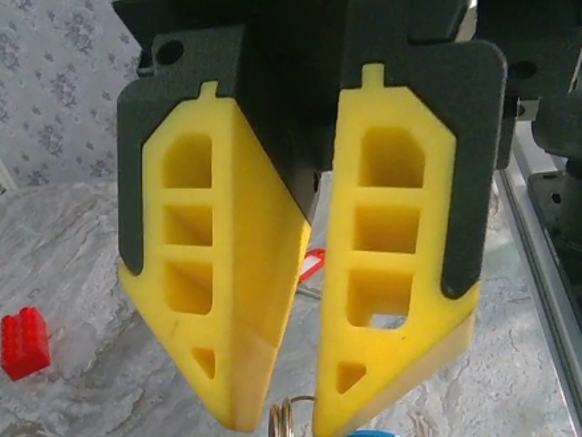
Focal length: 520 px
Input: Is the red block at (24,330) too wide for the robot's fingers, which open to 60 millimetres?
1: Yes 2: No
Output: 2: No
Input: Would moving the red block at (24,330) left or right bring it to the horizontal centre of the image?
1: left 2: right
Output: 2: right
